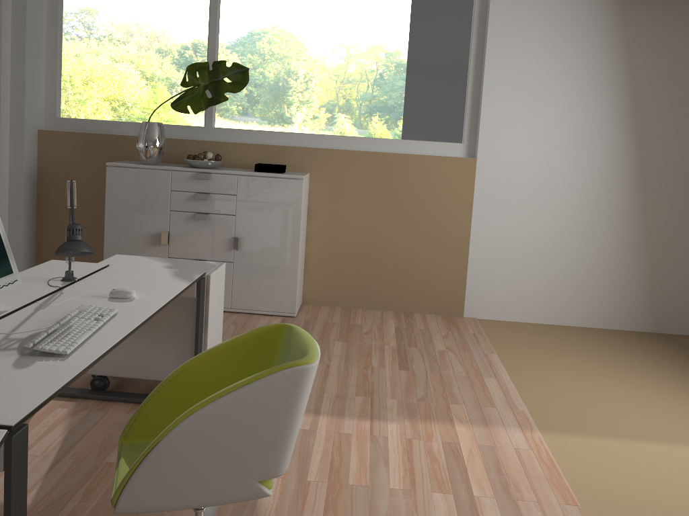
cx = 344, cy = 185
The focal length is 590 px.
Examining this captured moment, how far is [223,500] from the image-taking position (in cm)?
159

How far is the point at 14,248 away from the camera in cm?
481

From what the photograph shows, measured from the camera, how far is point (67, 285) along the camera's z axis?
261 centimetres

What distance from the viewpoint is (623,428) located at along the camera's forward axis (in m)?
3.09

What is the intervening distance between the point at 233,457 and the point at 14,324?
102 cm

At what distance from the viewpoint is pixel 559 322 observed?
4.82 m

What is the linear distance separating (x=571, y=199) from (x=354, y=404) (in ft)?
8.49

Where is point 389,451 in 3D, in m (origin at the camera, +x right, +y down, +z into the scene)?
(0.21, 1.22, 2.71)

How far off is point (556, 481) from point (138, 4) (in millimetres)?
4469

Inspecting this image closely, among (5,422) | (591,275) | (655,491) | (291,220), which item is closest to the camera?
(5,422)

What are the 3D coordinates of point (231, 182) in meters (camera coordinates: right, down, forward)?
(-0.86, -0.02, 4.48)

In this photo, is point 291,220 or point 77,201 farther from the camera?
point 77,201

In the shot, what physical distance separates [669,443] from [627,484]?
1.83 feet

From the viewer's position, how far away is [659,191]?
15.4 ft

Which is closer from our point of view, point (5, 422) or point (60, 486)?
point (5, 422)

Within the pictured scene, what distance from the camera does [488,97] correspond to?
4.69 m

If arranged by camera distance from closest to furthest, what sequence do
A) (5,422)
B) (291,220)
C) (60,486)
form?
(5,422) → (60,486) → (291,220)

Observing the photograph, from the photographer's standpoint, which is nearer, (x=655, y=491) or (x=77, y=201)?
(x=655, y=491)

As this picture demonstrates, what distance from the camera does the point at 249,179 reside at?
14.7ft

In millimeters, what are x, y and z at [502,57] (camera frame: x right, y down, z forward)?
(1242, -1004, 4660)

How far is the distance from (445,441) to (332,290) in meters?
2.17

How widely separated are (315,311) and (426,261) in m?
0.99

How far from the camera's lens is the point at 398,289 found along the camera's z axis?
4865 millimetres
